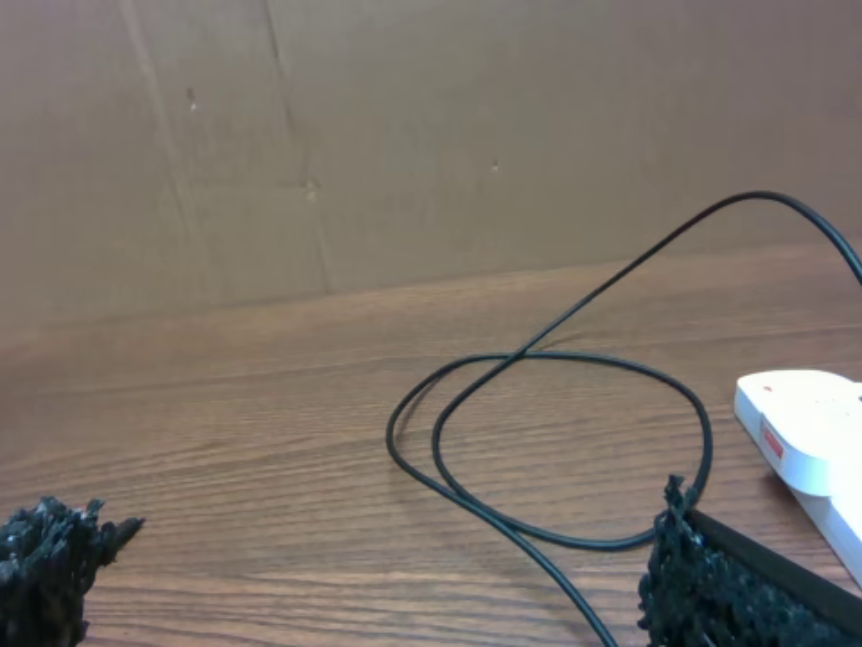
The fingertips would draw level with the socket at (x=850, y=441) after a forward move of 0.143 meters.
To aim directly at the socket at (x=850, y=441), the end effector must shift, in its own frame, down.
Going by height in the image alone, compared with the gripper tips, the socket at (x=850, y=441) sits higher.
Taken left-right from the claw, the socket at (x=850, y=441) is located 0.211 meters to the right.
